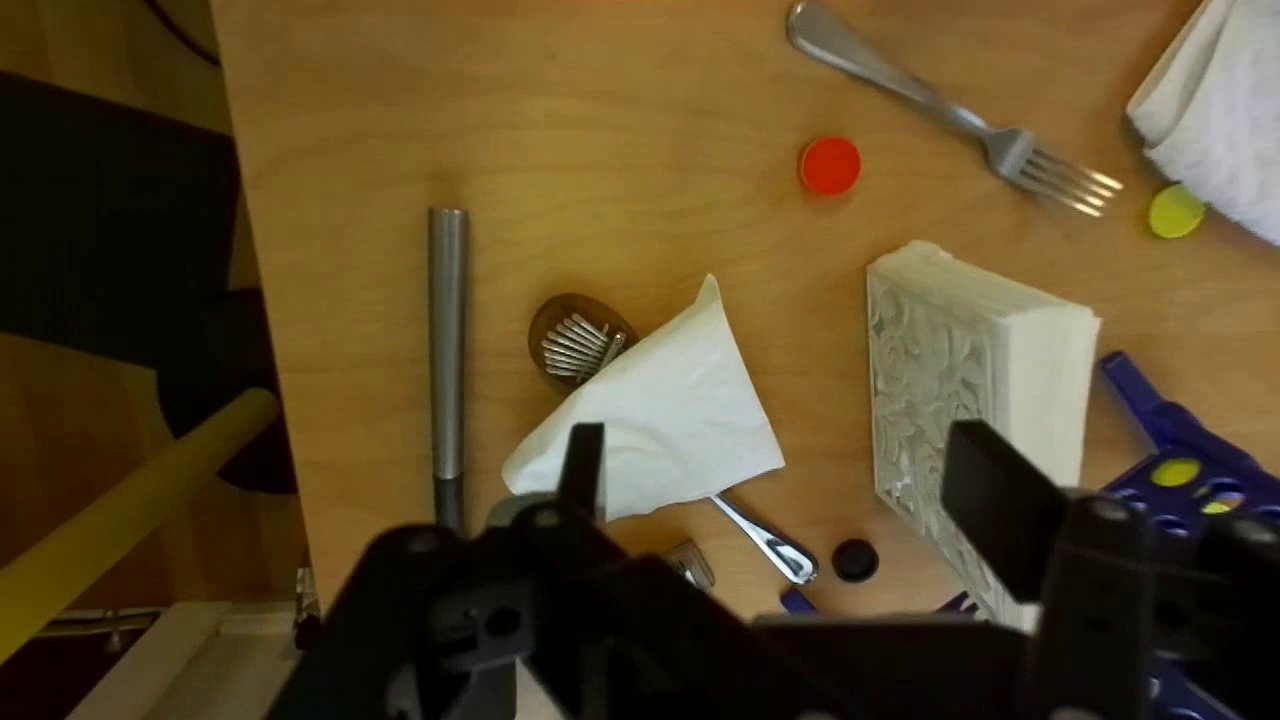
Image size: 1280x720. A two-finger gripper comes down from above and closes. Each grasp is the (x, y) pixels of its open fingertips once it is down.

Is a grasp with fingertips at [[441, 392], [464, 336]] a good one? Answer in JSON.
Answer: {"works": false, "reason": "too_narrow"}

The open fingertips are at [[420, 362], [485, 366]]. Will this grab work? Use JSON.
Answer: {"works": true}

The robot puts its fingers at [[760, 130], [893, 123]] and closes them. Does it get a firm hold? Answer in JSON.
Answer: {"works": false, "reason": "slips"}

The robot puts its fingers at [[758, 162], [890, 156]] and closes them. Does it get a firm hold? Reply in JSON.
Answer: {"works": true}

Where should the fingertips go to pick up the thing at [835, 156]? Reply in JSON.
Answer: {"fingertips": [[766, 166], [881, 168]]}

